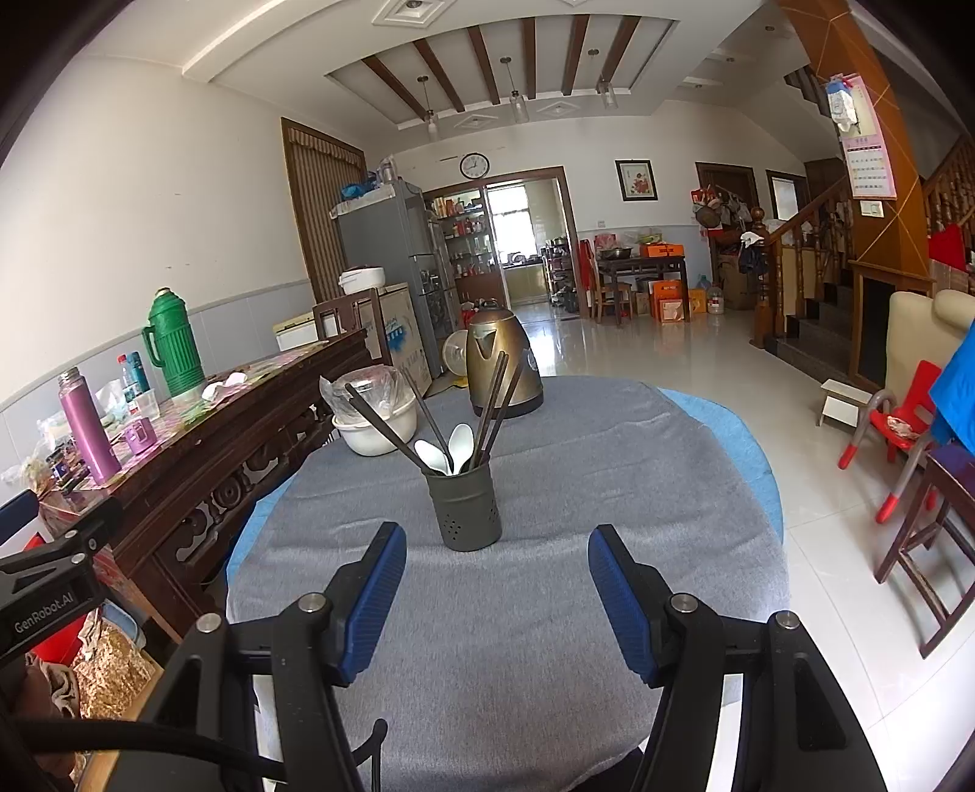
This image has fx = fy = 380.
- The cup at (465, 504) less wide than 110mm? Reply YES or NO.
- YES.
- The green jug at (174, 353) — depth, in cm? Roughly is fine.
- 72cm.
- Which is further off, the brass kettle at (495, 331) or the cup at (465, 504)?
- The brass kettle.
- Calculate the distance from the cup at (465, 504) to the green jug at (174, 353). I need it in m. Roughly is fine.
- 0.93m.
